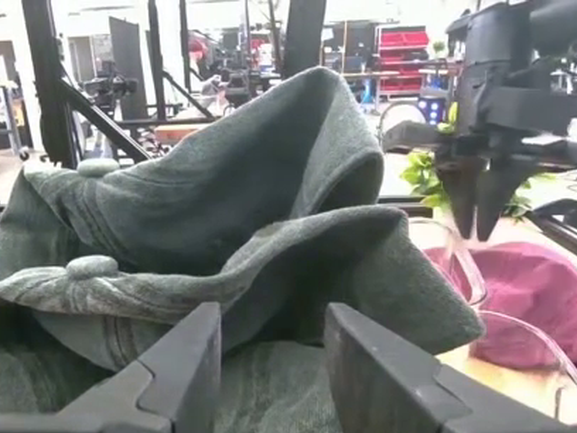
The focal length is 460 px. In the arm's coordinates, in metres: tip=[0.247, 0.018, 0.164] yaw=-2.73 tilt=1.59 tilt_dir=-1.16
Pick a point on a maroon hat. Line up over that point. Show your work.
Maroon hat: pixel (536, 287)
Spot straight below the gripper: below the image
Error right in the image ≈ 0.263 m
Error up in the image ≈ 0.280 m
Image right, in the arm's axes = (cos(yaw), sin(yaw)) = (cos(-2.73), sin(-2.73)) = (-0.916, -0.400)
Image up, in the arm's axes = (-sin(yaw), cos(yaw)) = (0.400, -0.916)
Move = error right × image right + error up × image up = 0.263 × (-0.916, -0.400) + 0.280 × (0.400, -0.916) = (-0.129, -0.362) m
New position = tip + move = (0.247, 0.018) + (-0.129, -0.362) = (0.118, -0.344) m
Distance to move = √((-0.129)² + (-0.362)²) = 0.384 m
Already lined up (within 0.02 m)? 0.384 ≥ 0.02, so no
